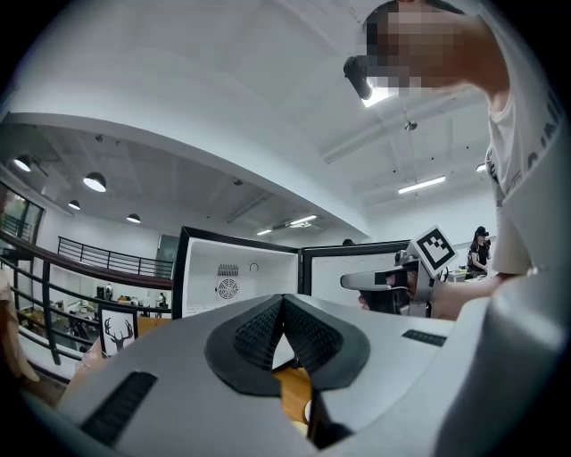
[request] Distance of the point at (347, 233) from the lens?
[reply] 4.52 m
[request] What's the z-distance of the point at (293, 199) from the camera?
[reply] 2.02 m
[request] Depth reading at the point at (244, 181)?
[reply] 2.88 m
[request] From the camera's viewpoint, is the point at (168, 283) closer in than the point at (278, 239)? Answer yes or no.
[reply] Yes
[request] Looking at this photo, is the point at (360, 152) farther from the camera than the point at (363, 176)? Answer yes or no.
[reply] No
[request] Compute the norm of the vector from the point at (168, 283) to the point at (347, 233).
[reply] 4.90 m
[request] Measure how far the point at (293, 199) and the point at (360, 152) are from each other.
[reply] 2.01 m
